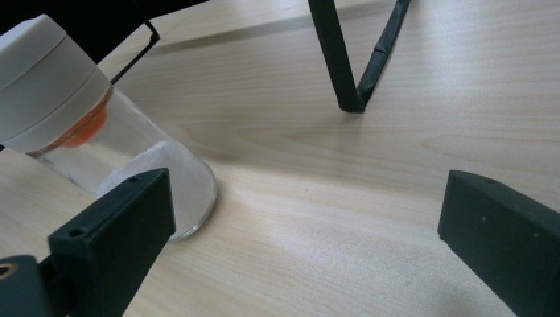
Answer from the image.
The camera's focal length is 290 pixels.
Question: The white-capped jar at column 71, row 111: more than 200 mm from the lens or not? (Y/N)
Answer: N.

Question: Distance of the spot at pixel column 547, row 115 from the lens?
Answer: Depth: 153 mm.

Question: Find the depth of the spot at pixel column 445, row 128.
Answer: The depth is 172 mm.

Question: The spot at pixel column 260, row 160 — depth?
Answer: That's 219 mm.

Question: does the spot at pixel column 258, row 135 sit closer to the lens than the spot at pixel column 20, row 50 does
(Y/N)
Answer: N.

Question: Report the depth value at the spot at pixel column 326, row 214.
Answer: 168 mm from the camera.

